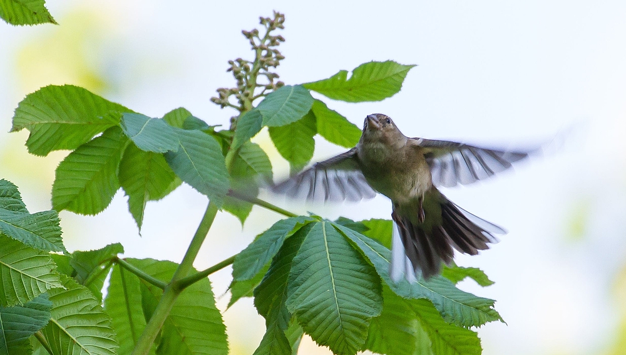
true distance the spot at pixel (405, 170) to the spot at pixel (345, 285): 9 inches
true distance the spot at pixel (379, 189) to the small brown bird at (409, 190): 1 inch
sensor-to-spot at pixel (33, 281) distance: 23 inches
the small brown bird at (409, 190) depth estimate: 33 inches
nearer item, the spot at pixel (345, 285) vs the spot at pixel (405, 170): the spot at pixel (345, 285)
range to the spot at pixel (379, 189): 34 inches
